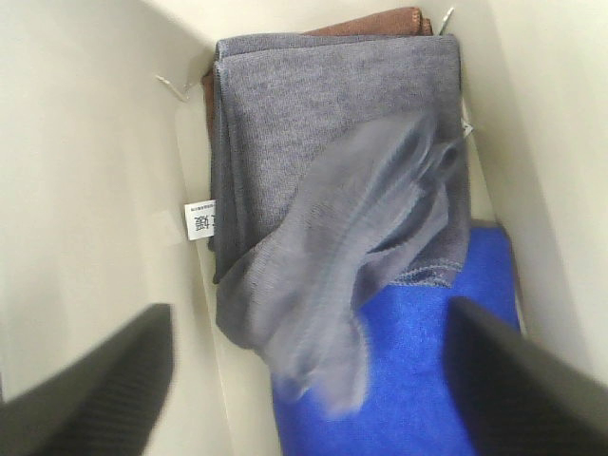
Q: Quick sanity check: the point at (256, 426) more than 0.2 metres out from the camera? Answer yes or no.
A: yes
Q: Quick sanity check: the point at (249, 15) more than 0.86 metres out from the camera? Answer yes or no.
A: no
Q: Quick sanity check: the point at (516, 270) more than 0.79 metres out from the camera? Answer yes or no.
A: no
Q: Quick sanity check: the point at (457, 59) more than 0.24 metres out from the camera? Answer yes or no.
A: yes
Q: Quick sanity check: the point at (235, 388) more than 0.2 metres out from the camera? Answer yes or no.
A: yes
